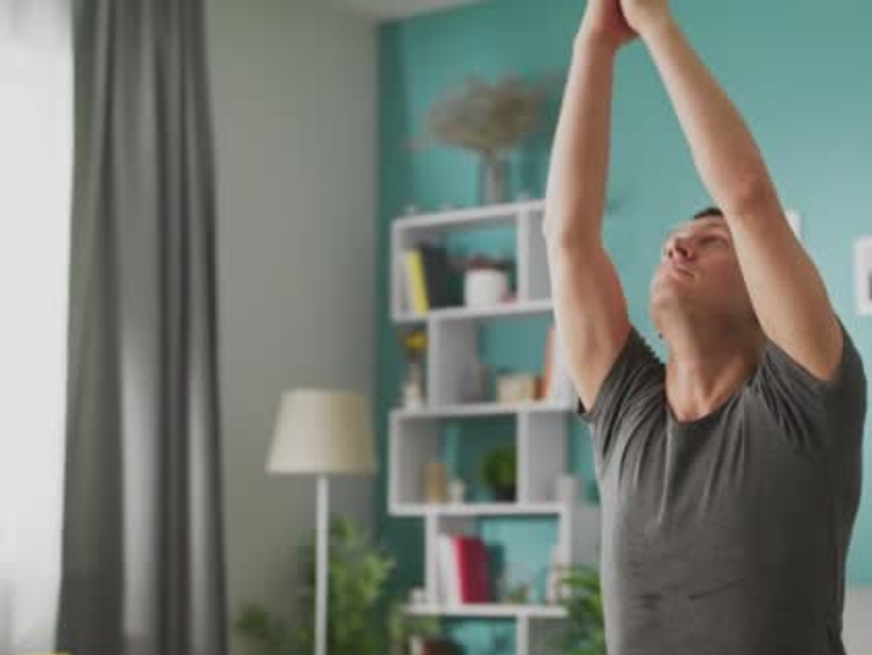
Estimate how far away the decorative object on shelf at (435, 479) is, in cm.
501.2
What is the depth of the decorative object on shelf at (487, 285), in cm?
489.1
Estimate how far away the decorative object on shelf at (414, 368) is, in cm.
512.1
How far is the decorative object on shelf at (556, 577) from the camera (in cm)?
463.1
